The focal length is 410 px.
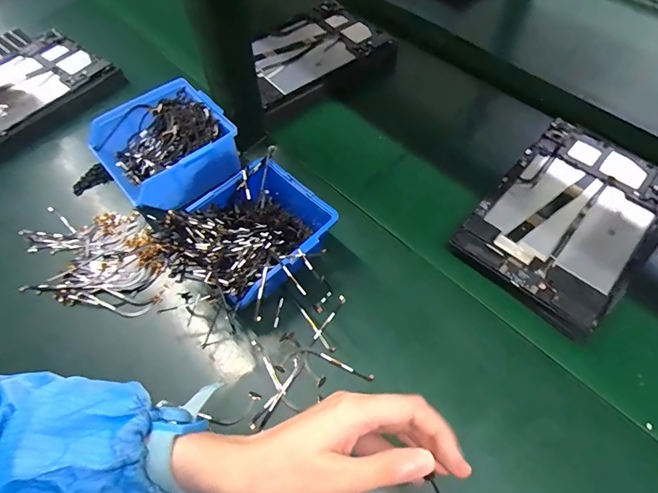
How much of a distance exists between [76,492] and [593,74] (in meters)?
1.29

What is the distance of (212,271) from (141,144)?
0.21 m

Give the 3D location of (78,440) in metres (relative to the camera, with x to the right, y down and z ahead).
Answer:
(-0.151, 0.117, 0.248)

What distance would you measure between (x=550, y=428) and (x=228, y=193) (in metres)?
0.36

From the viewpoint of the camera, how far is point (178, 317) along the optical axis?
0.40 meters

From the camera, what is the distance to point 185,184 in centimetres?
44.7

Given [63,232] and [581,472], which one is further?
[63,232]

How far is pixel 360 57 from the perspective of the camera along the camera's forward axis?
58.8 centimetres

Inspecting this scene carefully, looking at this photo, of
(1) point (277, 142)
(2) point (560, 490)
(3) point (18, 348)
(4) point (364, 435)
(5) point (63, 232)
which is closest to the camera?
(4) point (364, 435)

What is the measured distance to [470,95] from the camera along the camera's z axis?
1.01 metres

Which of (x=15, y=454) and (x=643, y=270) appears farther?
(x=643, y=270)

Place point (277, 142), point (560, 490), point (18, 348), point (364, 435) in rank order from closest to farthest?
point (364, 435), point (560, 490), point (18, 348), point (277, 142)

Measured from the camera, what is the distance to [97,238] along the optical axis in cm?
44.9

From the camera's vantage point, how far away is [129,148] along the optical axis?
47.5 cm

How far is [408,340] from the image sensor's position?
39.0 cm

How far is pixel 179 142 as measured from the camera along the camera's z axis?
451 mm

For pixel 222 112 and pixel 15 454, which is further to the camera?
pixel 222 112

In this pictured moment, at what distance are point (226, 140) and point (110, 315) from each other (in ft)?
0.70

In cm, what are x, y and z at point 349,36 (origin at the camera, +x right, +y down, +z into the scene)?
(3.1, -31.6, 61.9)

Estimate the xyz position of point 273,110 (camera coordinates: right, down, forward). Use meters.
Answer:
(-0.073, -0.178, 0.540)

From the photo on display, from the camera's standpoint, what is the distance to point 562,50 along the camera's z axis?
100.7 cm

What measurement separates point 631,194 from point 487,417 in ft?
0.95

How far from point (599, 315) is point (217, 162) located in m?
0.41
